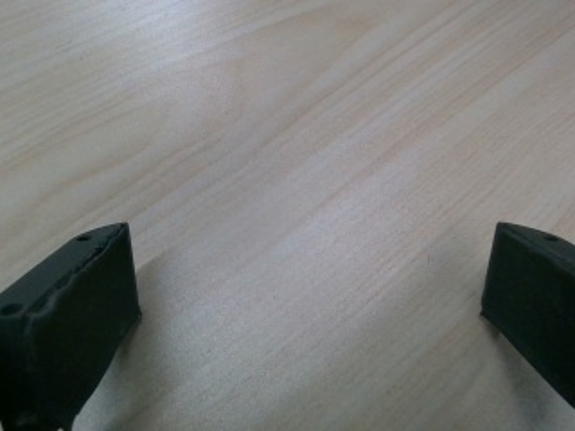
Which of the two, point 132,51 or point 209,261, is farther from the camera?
point 132,51

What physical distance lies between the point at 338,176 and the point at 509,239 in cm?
5.1

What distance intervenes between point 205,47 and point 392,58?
6.9cm

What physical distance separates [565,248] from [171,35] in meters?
0.140

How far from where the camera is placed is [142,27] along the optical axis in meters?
0.146

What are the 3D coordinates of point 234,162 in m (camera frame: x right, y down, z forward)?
(-0.016, -0.016, 0.119)

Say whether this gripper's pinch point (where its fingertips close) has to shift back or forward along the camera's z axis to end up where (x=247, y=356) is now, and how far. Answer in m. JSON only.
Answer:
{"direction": "back", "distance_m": 0.019}

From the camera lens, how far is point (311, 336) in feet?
0.316

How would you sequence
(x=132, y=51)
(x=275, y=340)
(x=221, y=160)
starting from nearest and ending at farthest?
(x=275, y=340), (x=221, y=160), (x=132, y=51)

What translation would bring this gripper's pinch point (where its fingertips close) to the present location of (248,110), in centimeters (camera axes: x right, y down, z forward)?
(-1.8, -4.1, 1.6)

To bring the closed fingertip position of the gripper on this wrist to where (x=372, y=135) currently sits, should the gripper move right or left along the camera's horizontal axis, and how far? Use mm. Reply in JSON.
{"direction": "right", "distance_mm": 22}

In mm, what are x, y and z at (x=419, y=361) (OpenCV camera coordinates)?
(32, 35, 95)

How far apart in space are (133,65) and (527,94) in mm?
139

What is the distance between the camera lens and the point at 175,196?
113mm

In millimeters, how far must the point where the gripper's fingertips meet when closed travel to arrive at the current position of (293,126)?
38

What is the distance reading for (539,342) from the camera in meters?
0.074

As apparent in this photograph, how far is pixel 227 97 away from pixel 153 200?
0.045 m

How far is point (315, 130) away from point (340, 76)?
0.026m

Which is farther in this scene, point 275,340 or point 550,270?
point 275,340

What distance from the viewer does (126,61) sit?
0.137 m

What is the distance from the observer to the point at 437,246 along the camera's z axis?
10.9cm

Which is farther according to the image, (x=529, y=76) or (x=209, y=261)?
(x=529, y=76)

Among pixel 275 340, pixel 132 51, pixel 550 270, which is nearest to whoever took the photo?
pixel 550 270

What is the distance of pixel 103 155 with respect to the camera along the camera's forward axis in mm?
118

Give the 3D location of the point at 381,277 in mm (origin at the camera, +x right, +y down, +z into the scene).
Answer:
(25, 16, 105)

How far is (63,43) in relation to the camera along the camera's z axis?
0.460 ft

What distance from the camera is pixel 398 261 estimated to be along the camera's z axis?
0.107m
